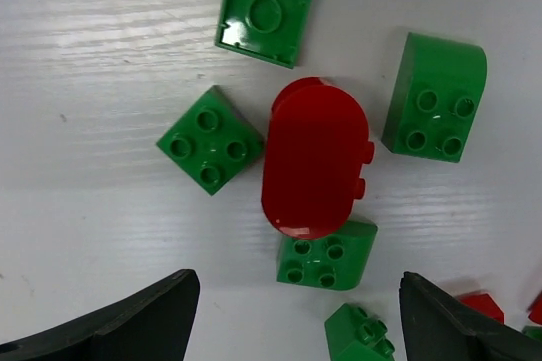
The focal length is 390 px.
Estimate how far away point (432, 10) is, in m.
0.160
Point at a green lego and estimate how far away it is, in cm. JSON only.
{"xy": [440, 84], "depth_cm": 15.6}
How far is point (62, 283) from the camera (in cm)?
20.6
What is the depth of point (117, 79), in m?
0.163
